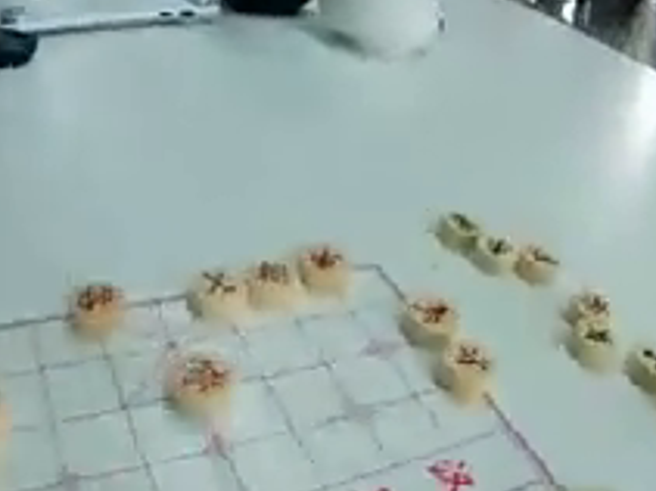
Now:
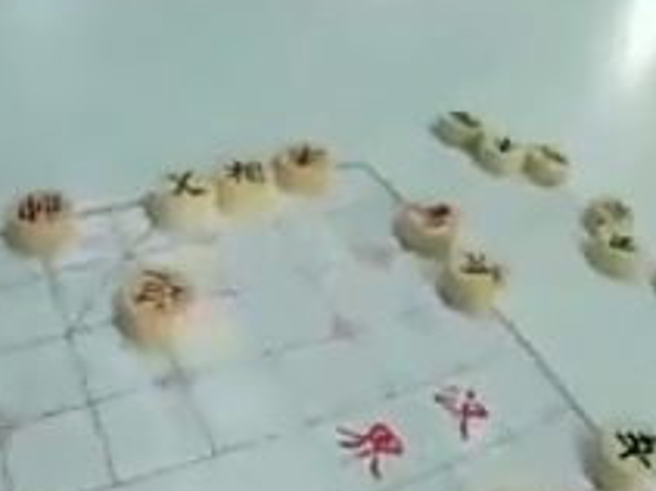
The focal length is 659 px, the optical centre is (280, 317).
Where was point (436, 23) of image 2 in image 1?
[443, 125]
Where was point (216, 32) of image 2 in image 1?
[244, 134]
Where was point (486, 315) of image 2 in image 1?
[476, 400]
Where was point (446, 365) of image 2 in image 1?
[440, 442]
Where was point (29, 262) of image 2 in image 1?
[89, 344]
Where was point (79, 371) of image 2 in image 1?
[134, 438]
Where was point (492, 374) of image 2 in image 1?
[479, 450]
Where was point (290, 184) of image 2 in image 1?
[312, 285]
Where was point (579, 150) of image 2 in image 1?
[566, 251]
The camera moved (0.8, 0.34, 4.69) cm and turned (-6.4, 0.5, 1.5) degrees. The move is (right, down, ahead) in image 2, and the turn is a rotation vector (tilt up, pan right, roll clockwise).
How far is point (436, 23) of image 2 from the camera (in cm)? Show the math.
Match in image 1: (443, 125)
Lens distortion: too large to triangulate
Depth ≈ 48.3 cm
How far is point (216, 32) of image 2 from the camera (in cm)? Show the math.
Match in image 1: (244, 134)
Lens distortion: too large to triangulate
Depth ≈ 41.3 cm
